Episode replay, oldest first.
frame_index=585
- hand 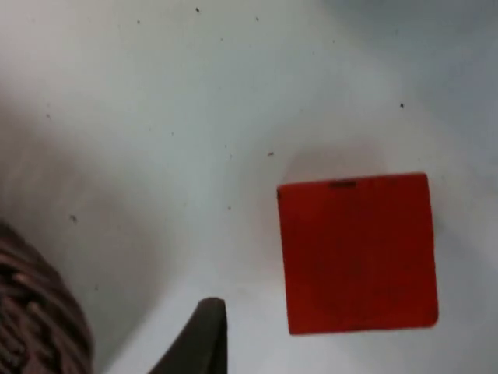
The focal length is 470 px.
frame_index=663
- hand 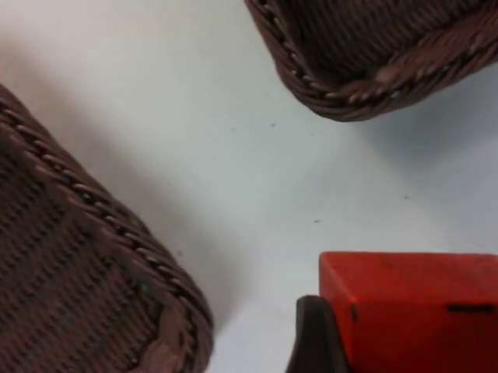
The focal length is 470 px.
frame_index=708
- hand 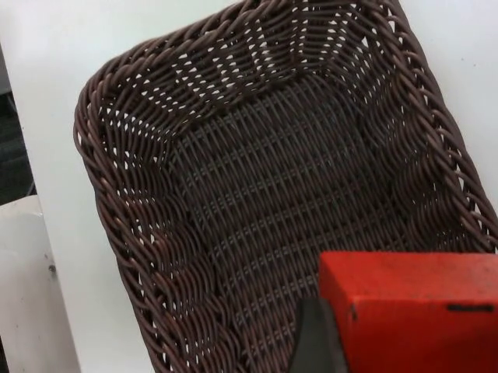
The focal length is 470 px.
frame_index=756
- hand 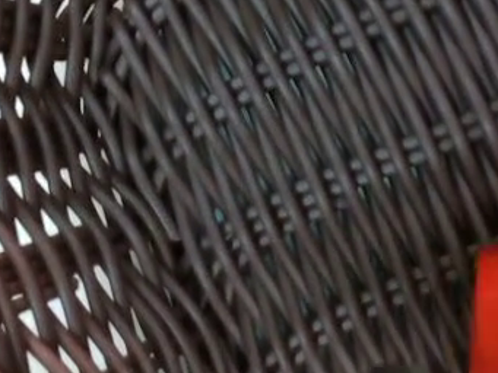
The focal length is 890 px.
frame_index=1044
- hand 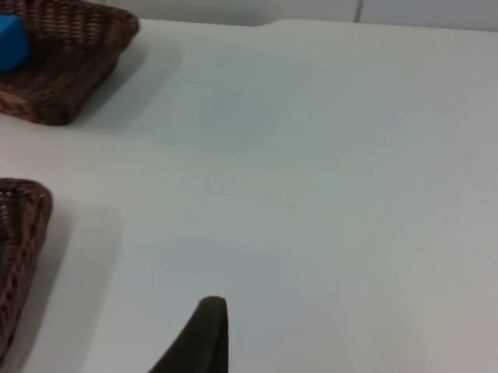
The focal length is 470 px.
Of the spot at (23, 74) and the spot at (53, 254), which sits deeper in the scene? the spot at (23, 74)
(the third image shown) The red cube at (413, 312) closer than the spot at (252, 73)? yep
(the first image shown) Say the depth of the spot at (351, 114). around 20.5 centimeters
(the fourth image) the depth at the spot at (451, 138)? around 15.9 centimeters
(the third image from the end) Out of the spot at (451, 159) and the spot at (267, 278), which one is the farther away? the spot at (267, 278)
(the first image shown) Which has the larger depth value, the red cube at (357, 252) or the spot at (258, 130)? the spot at (258, 130)
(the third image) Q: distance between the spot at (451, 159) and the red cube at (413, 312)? around 17.6 centimeters
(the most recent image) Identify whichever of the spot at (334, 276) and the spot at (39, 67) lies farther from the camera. the spot at (39, 67)
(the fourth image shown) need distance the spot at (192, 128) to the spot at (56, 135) around 2.6 centimeters
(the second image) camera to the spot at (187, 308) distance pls around 23.5 centimeters
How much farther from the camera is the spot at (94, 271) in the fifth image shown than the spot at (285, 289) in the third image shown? 14.5 centimeters
